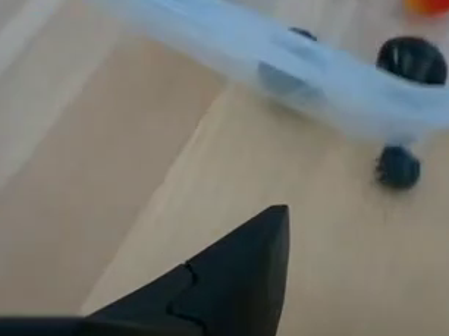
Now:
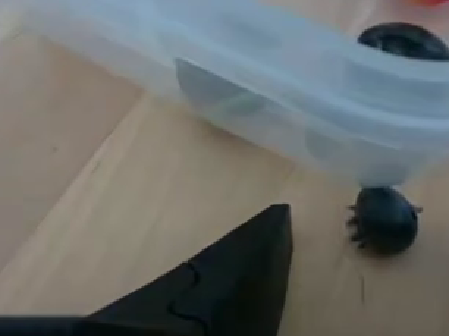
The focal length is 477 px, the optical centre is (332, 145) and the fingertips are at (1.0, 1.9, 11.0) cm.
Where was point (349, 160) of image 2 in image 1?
[376, 128]
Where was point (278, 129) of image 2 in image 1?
[327, 109]
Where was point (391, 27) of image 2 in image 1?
[402, 40]
